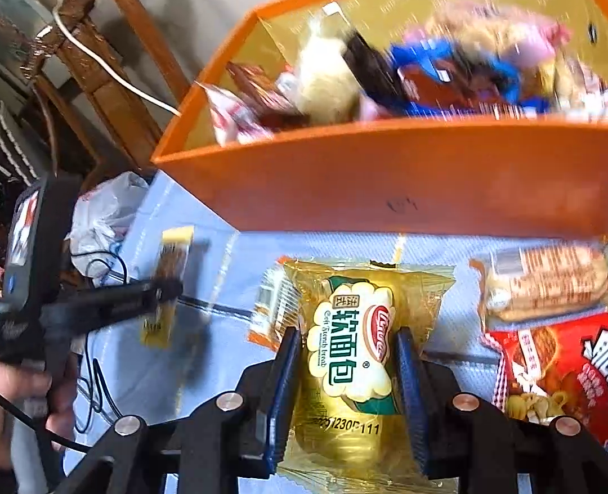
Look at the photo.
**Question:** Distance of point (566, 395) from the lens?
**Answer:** around 13.1 cm

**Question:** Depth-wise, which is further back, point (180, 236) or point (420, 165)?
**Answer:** point (180, 236)

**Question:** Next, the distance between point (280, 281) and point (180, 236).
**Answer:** around 12.7 cm

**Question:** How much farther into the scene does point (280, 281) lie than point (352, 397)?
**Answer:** around 15.6 cm

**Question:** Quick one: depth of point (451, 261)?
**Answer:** around 22.4 cm

